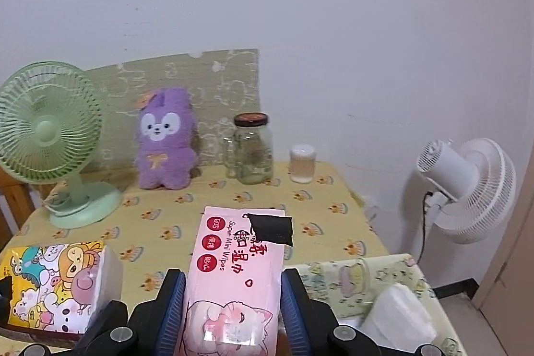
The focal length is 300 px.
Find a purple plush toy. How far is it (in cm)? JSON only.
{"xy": [166, 157], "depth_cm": 61.5}
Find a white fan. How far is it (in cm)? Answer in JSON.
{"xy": [475, 179], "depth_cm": 55.0}
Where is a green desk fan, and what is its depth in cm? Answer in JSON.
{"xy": [46, 116], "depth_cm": 39.3}
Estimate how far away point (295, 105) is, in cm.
67.7
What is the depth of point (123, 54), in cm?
60.2
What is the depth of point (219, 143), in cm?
72.5
